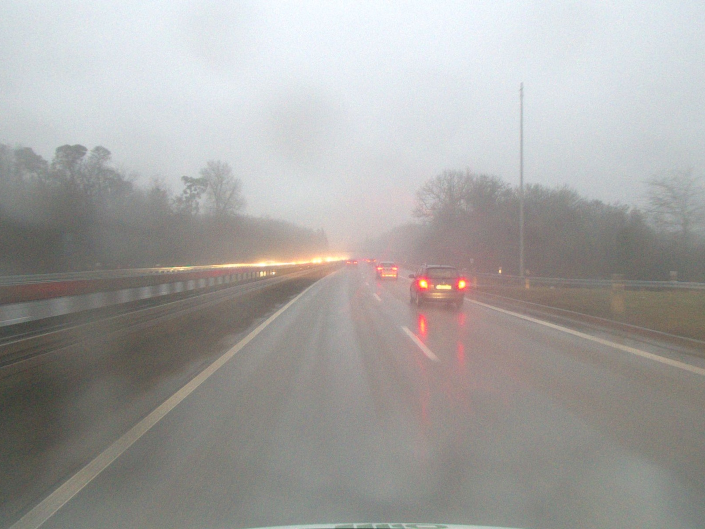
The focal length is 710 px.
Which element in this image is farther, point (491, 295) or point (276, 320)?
point (491, 295)

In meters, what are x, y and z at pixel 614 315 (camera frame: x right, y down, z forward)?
(6.87, 1.28, 18.60)

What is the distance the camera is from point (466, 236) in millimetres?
23460

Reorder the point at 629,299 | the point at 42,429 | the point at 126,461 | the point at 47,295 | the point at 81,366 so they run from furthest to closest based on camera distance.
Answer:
the point at 629,299, the point at 81,366, the point at 47,295, the point at 42,429, the point at 126,461

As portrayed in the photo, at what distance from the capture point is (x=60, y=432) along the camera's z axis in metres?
6.26

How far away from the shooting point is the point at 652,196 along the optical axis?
14.2m

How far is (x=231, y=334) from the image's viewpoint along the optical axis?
585 inches

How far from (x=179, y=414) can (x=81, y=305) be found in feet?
10.6

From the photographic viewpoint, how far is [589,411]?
7493mm

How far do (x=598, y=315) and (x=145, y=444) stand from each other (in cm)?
1560

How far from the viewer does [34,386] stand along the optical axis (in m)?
8.44

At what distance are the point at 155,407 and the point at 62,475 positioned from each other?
225cm

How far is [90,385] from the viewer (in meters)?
8.51

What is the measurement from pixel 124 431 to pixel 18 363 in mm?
1285

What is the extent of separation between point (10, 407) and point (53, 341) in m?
0.84

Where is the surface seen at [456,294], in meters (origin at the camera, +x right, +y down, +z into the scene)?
(3.40, 0.95, 23.34)

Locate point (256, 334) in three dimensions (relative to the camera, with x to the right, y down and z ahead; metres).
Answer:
(-1.99, 1.39, 14.83)

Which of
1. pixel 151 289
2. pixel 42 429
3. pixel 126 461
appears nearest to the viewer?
pixel 126 461

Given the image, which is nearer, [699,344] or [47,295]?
[47,295]

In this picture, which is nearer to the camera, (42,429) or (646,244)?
(42,429)

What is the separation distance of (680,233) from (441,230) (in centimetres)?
996

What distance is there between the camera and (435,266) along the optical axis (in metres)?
23.5

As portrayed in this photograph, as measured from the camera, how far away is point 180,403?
25.5 ft
